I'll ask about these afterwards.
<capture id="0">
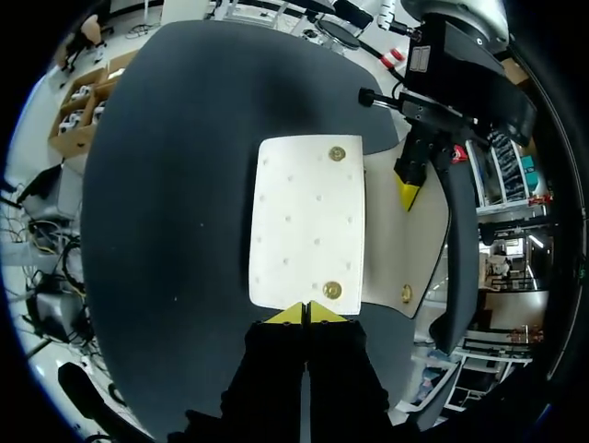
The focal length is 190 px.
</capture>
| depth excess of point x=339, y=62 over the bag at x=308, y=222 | 21 cm. |
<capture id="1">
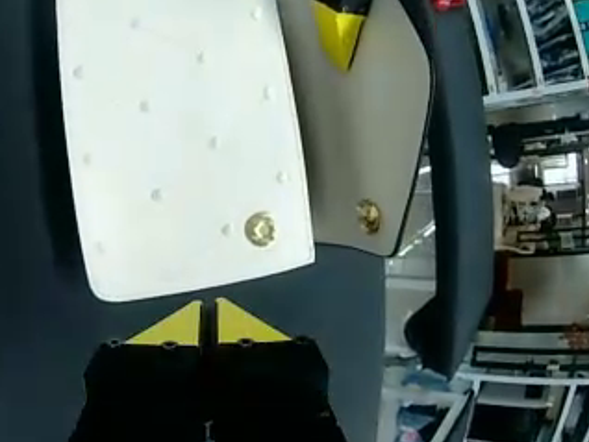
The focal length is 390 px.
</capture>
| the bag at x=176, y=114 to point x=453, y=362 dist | 113 cm. |
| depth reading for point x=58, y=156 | 20 cm. |
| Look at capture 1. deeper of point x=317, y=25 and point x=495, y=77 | Point x=495, y=77. |
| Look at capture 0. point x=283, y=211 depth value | 21 cm. |
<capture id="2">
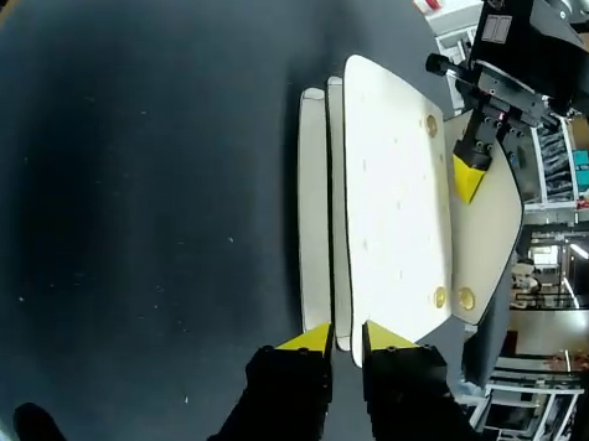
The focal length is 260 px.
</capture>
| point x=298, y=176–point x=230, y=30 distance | 12 cm. |
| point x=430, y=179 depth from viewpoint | 19 cm. |
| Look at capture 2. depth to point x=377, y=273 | 15 cm. |
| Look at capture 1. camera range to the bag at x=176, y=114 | 19 cm. |
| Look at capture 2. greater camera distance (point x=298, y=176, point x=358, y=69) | Point x=298, y=176. |
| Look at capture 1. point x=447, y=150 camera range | 96 cm. |
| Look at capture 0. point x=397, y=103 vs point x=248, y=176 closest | Point x=397, y=103. |
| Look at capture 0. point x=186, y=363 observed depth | 18 cm. |
